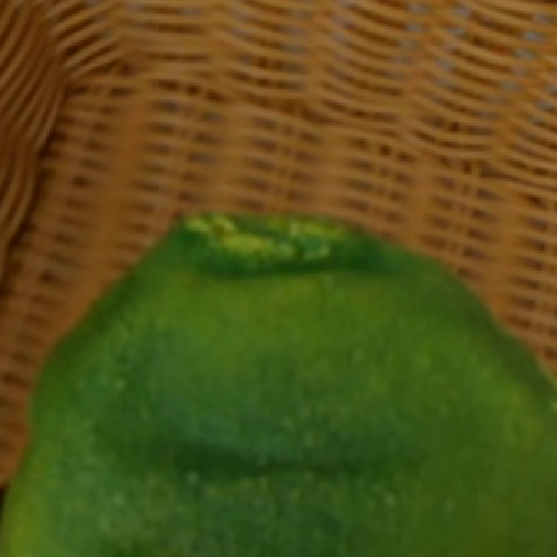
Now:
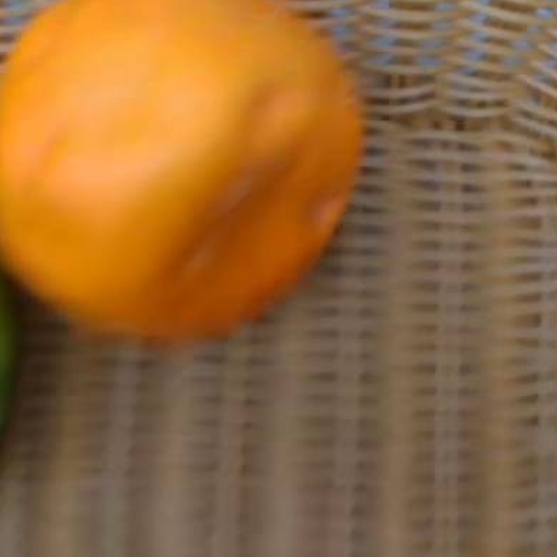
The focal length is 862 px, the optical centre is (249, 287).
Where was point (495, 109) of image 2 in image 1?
out of view
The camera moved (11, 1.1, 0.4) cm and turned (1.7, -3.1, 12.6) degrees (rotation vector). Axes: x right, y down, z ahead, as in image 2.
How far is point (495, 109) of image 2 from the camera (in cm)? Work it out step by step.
Match in image 1: out of view, so can't triangulate
Estimated depth: about 21.3 cm
